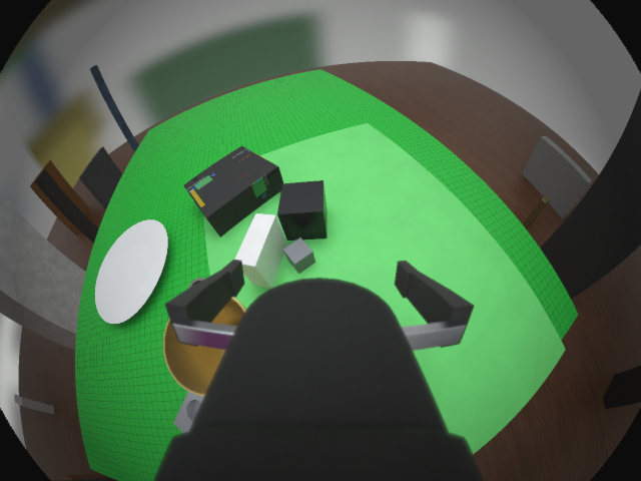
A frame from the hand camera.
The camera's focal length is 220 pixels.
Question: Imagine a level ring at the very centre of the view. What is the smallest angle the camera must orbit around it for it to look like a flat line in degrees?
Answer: 55°.

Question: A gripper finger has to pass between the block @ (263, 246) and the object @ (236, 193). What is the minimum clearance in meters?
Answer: 0.069 metres.

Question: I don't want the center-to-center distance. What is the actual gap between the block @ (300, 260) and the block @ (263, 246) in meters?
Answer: 0.008 metres.

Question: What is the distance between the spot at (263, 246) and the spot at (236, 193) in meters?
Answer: 0.120 metres.

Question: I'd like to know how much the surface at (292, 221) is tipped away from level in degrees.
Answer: 90°.

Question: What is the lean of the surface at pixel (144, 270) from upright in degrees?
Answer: 88°.

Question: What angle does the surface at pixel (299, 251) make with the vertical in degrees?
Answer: 90°.

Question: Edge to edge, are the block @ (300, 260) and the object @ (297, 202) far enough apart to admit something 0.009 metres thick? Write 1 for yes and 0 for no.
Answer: 1

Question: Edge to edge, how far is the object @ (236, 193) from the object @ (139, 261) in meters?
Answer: 0.074 metres.

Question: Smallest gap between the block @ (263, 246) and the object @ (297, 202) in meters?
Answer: 0.005 metres.

